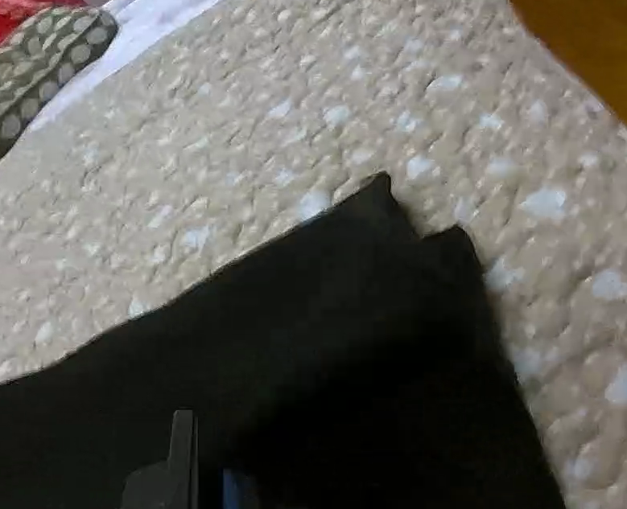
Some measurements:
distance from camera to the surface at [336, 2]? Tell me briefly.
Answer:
35.4 cm, roughly.
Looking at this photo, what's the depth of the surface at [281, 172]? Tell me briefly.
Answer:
23.8 cm or so.
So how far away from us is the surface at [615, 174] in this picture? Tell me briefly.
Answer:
That's 16.6 cm.
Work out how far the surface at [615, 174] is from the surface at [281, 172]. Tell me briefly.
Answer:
roughly 15.2 cm
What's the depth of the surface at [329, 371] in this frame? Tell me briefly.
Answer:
It's roughly 13.2 cm from the lens.
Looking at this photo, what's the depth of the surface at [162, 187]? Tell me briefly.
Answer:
29.2 cm from the camera.
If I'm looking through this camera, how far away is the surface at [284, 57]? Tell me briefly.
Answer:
I'd estimate 33.3 cm.
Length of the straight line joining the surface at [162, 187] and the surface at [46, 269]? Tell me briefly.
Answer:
The distance is about 10.3 cm.
